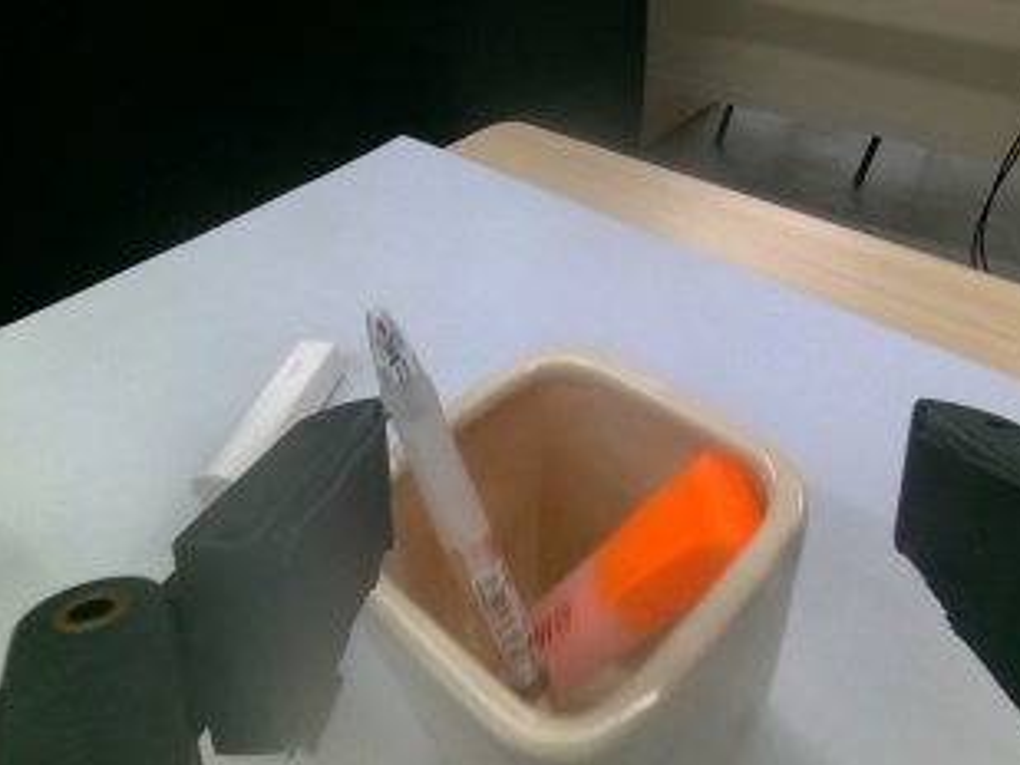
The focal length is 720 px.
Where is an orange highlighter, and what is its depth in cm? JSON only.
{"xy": [671, 549], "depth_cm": 14.5}
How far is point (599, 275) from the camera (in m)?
0.39
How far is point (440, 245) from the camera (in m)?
0.42
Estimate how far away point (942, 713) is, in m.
0.21
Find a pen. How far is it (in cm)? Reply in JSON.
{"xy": [407, 387], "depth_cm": 14.9}
